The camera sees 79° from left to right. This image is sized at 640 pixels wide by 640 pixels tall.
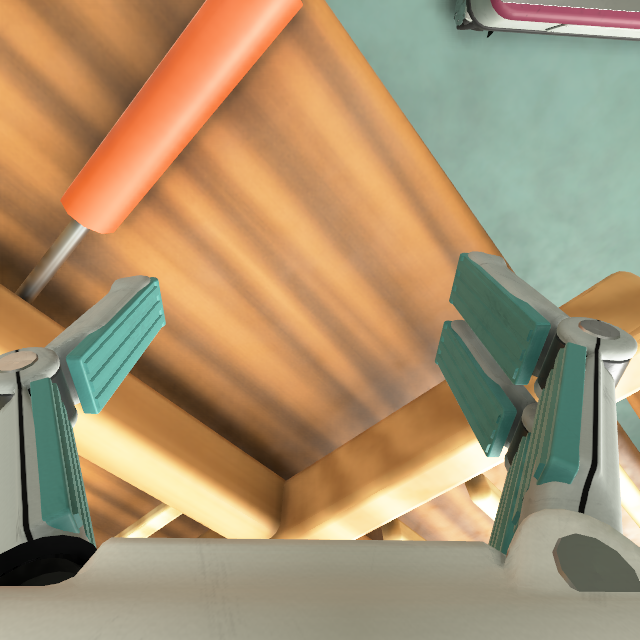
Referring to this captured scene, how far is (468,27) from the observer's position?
0.76 meters

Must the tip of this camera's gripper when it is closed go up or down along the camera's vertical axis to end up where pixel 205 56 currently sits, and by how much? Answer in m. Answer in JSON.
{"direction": "up", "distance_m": 0.105}

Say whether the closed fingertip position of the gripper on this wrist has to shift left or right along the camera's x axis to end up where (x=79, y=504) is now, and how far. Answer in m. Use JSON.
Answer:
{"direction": "left", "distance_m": 0.034}

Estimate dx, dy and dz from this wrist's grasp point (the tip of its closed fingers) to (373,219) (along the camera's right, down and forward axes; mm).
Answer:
(35, -55, 86)

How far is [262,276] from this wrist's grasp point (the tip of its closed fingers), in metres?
0.11

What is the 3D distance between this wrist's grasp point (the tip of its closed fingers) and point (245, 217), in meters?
0.11

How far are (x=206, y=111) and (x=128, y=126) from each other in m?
0.03

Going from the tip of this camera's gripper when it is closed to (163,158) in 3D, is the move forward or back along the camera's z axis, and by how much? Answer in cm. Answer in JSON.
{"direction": "forward", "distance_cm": 4.9}

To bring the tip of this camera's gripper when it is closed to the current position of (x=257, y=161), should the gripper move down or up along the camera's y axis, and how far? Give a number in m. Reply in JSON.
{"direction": "up", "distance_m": 0.081}

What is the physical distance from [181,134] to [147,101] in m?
0.02

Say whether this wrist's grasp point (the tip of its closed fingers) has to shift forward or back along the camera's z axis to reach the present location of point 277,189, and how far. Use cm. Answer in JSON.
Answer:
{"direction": "forward", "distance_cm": 7.7}

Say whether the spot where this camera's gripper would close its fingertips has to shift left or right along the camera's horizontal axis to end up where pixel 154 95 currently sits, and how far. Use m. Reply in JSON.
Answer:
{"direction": "left", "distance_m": 0.065}

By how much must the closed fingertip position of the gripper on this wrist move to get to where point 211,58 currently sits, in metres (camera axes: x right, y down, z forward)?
(-0.039, -0.105, 0.026)

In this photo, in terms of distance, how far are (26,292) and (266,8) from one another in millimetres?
190

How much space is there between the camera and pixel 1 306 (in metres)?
0.20

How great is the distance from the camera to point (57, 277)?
0.23 metres

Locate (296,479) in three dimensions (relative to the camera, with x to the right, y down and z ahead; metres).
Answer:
(-0.017, 0.113, 0.272)

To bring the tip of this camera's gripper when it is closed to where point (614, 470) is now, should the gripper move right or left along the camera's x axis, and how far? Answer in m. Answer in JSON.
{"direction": "right", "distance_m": 0.049}

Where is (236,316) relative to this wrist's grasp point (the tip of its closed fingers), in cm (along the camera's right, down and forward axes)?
(-4.9, -0.1, 11.5)

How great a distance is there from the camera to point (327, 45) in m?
0.18
